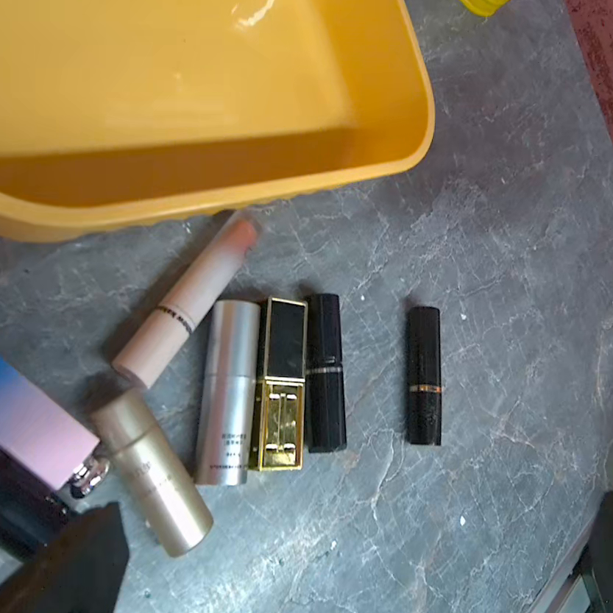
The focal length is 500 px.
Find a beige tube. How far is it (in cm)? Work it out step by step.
Pixel: (151, 469)
Edge pixels: (111, 402), (195, 544)
Size in pixels = sqrt((195 - 111)**2 + (544 - 402)**2) = 165 px
True size ~ 6.3 cm
Distance = focal length * true size / size in pixels = 500 * 6.3 / 165 = 19.1 cm
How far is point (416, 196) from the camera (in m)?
0.366
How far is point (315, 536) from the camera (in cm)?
25.2
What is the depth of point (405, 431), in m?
0.306
